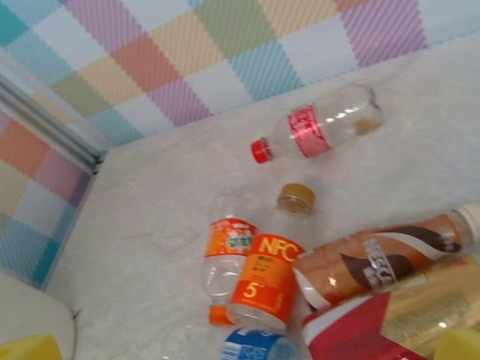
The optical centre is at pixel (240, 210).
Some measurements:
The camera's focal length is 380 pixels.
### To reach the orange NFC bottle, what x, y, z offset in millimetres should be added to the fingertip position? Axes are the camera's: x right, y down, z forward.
(24, 25, 255)

